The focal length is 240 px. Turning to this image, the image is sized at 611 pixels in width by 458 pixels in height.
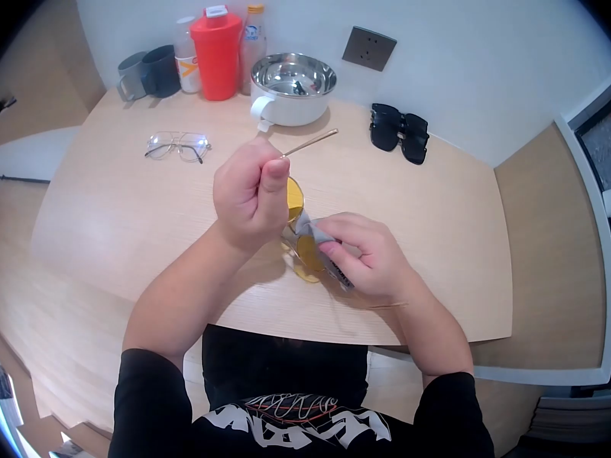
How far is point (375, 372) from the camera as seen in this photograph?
1.033 metres

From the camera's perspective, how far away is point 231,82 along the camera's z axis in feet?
1.344

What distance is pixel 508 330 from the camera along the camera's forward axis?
0.384 m

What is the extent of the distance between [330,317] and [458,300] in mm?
327

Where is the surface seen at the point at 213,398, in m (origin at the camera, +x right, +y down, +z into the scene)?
(-0.243, 0.430, 0.455)

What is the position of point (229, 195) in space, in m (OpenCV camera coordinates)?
(-0.058, -0.026, 0.173)

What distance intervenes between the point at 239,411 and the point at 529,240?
2.699 ft

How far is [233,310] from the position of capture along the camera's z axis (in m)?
0.308

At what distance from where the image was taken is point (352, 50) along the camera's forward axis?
0.353m

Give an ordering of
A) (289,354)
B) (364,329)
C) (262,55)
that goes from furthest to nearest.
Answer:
(289,354)
(262,55)
(364,329)

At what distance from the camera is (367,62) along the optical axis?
1.218 ft

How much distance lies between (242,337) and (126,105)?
62.5 centimetres

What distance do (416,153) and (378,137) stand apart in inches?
3.82

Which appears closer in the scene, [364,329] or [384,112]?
[364,329]

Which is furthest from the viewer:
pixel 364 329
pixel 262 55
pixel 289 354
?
pixel 289 354

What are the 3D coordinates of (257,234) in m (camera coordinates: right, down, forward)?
(-0.041, 0.004, 0.201)

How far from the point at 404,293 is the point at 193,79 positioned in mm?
544

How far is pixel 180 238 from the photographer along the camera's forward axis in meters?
0.330

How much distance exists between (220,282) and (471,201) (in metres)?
0.582

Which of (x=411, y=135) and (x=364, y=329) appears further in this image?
(x=411, y=135)

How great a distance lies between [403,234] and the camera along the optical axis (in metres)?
0.455

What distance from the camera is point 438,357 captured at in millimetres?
257
